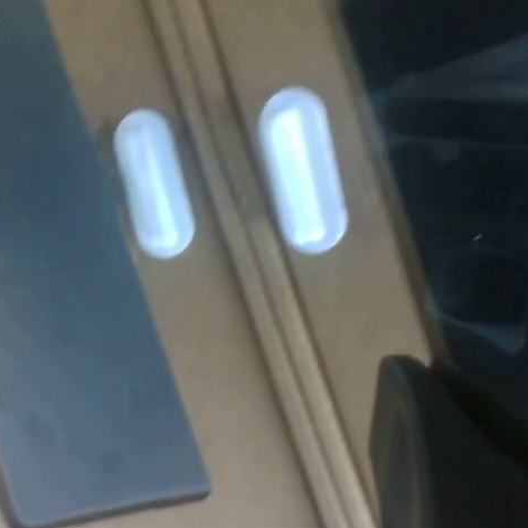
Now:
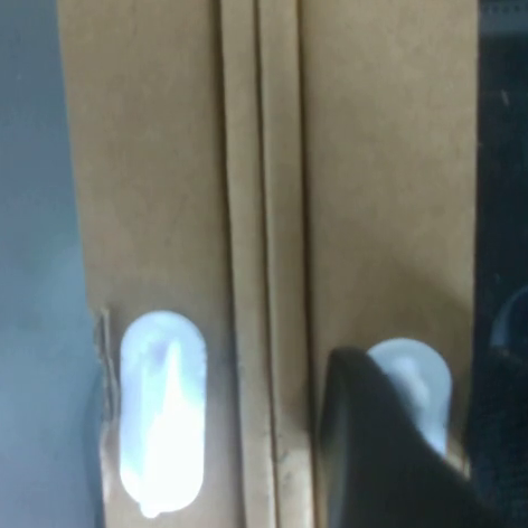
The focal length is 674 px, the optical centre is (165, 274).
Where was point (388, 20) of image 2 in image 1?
out of view
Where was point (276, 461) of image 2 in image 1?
[231, 188]
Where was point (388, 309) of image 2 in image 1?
[266, 51]
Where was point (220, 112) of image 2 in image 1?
out of view
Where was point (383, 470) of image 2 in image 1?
on the gripper
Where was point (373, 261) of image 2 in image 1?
[246, 22]
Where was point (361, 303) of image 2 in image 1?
[249, 54]
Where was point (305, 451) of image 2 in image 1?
[247, 173]
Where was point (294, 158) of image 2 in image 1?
out of view
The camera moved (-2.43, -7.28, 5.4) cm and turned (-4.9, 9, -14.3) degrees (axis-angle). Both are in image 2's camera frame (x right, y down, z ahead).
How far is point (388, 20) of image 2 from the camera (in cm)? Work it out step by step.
Match in image 1: out of view, so can't triangulate
Estimated depth ~ 10.7 cm
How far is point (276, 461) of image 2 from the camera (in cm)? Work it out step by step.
Match in image 1: (231, 188)
Lens distortion: small
With the camera's turn undone = (231, 188) rotated by (4.9, -9, 14.3) degrees = (153, 136)
Parallax in y = 136 - 461 = -325 px
Pixels from centre = 136 - 274 = -138 px
Depth = (focal length * move down - pixels from centre * move ahead) / parallax = (674 * (-7.28) - (-138) * 5.4) / (-325) = (-4906.72 - (-745.2)) / (-325) = -4161.52 / (-325) = 12.8 cm
